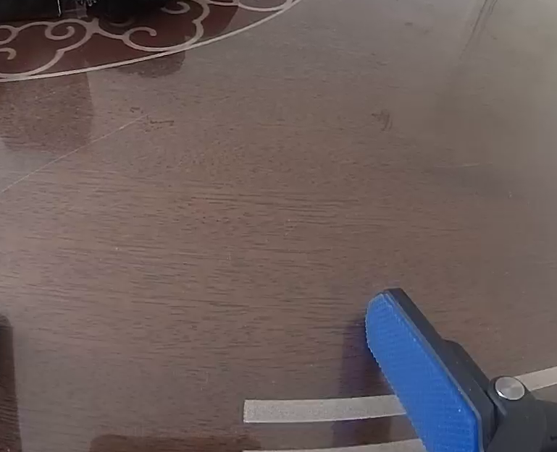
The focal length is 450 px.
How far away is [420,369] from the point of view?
9.2 cm

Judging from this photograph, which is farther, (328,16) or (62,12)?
(328,16)

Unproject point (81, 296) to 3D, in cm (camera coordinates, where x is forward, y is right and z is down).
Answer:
(11.2, -5.2, 2.0)

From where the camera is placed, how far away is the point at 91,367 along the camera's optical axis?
0.337 ft

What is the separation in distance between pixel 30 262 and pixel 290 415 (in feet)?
0.273

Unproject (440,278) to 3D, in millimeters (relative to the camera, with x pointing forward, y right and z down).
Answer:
(137, 53, 18)

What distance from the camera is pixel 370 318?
0.119 m

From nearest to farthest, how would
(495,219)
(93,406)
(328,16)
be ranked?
(93,406) < (495,219) < (328,16)

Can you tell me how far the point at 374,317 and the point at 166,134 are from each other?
91 mm

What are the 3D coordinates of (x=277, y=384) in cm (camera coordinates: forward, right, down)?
(11.1, 0.1, 4.1)

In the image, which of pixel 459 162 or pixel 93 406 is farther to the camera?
pixel 459 162

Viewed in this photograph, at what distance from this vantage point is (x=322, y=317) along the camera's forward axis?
0.123 m

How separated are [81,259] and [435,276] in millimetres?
108

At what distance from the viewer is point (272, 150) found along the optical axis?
15.2cm

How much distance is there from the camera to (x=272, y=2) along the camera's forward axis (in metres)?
0.207

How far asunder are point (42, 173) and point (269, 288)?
81 mm

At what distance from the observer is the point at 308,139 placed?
0.519 ft

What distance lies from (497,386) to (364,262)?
6.4 cm

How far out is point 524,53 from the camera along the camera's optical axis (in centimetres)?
23.3

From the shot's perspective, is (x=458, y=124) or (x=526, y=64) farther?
(x=526, y=64)

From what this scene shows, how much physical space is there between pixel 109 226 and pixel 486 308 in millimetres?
122

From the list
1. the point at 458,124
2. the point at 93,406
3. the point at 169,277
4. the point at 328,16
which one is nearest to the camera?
the point at 93,406

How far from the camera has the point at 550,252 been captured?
0.499 ft
